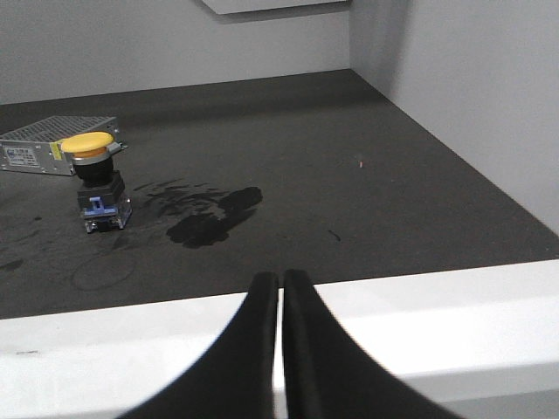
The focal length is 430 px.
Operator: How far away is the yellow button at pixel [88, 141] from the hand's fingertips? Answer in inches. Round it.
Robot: 11
